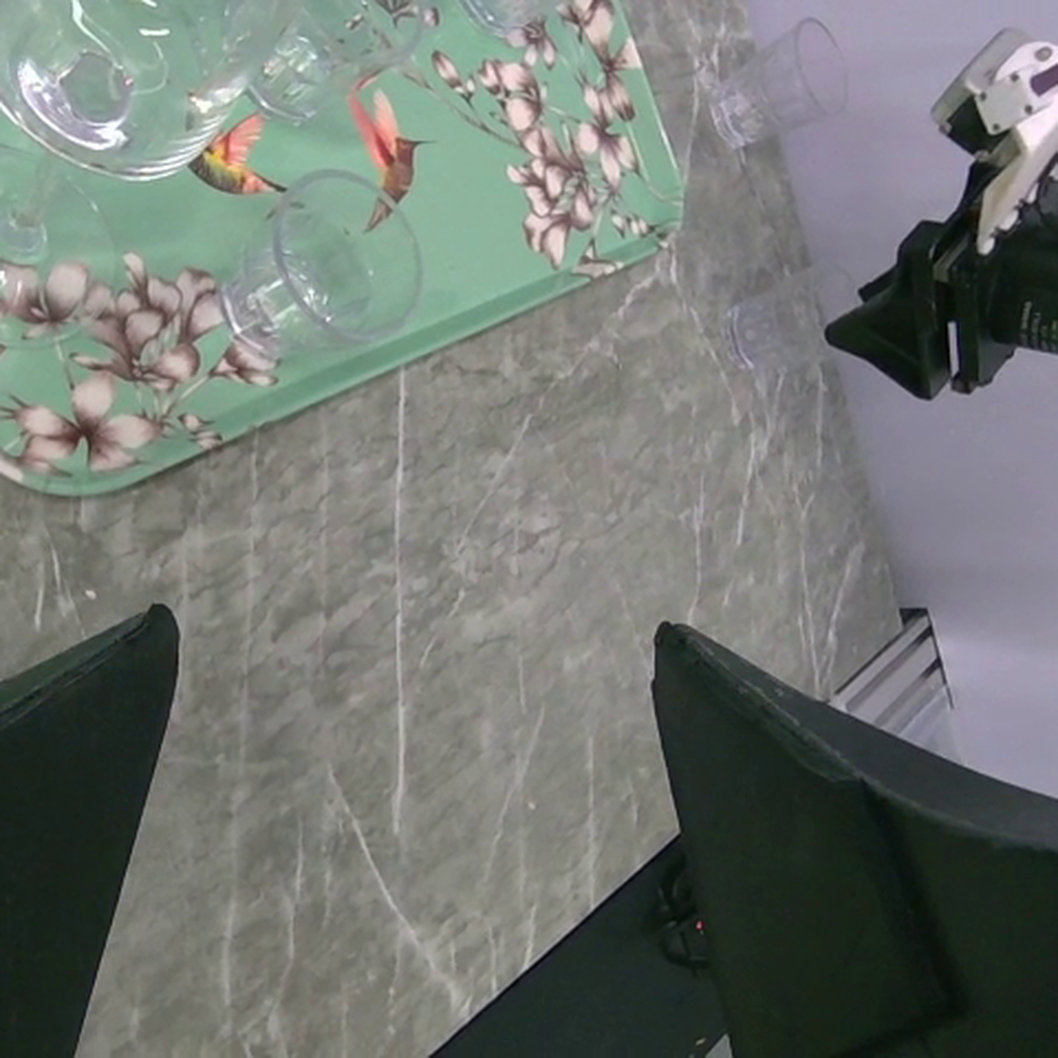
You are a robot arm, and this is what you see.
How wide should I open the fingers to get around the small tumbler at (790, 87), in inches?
2.1 in
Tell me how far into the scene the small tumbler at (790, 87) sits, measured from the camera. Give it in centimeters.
56.6 cm
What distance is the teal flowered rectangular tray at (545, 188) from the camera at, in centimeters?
48.6 cm
